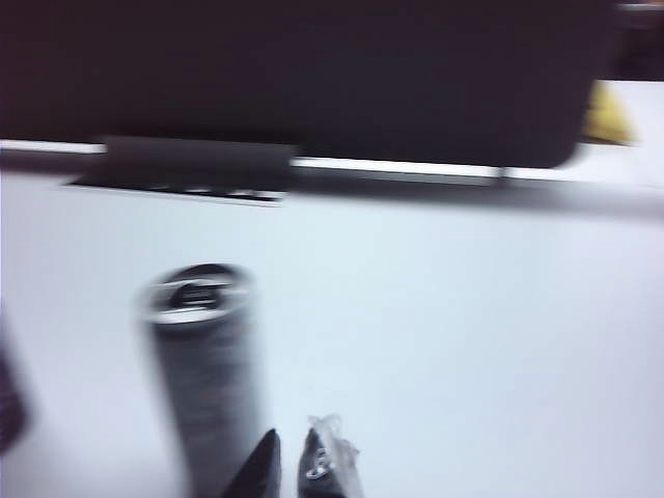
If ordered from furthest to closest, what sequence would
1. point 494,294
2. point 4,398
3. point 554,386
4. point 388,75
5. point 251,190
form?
point 251,190 → point 388,75 → point 494,294 → point 554,386 → point 4,398

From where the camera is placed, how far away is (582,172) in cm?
72.1

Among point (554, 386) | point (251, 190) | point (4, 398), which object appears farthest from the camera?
point (251, 190)

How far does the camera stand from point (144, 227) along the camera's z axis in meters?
0.62

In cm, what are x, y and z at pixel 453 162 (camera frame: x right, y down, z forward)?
(17.0, -12.5, 69.1)

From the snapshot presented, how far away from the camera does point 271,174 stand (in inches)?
29.38

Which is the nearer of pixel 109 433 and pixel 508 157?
pixel 109 433

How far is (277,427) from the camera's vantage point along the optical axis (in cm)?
34.5

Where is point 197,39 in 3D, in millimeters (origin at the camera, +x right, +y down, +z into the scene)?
(-206, -305, 696)

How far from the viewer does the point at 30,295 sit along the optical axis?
50.1cm

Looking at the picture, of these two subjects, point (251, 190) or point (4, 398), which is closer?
point (4, 398)

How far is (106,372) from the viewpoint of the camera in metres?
0.40

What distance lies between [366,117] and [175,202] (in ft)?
1.00

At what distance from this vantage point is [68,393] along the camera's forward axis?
381mm

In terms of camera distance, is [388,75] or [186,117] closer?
[388,75]

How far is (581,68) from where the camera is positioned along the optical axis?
585 mm

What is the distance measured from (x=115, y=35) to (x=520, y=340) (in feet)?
2.35

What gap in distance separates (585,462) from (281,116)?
58.9cm

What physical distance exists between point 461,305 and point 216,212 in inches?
14.33

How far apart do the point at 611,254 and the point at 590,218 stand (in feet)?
0.28

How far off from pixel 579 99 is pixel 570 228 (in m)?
0.17

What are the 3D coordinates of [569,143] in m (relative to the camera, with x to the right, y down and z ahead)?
(0.310, -0.140, 0.637)

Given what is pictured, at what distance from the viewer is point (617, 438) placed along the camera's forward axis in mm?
327
